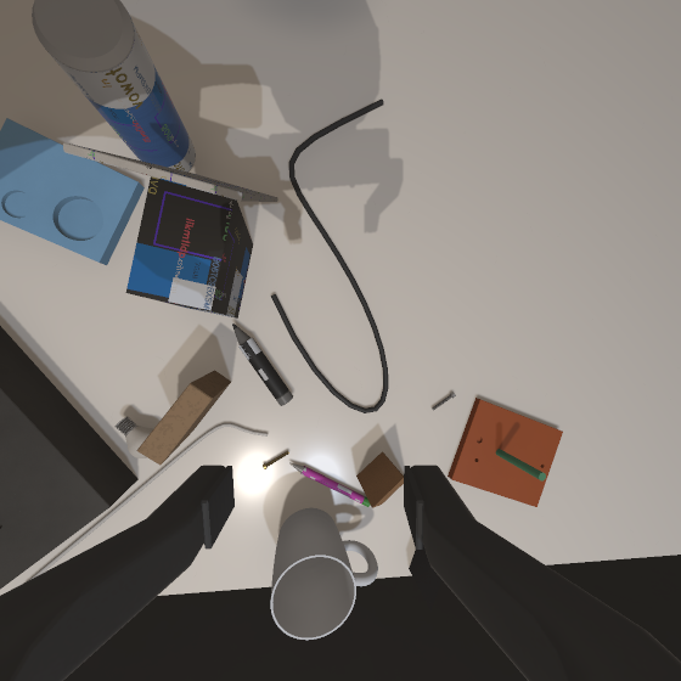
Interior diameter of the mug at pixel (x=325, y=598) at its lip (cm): 7
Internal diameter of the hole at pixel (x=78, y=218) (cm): 4
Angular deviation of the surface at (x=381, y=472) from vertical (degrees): 0
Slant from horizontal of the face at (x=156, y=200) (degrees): 0
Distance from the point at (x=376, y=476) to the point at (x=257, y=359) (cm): 18
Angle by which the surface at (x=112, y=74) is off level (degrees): 89
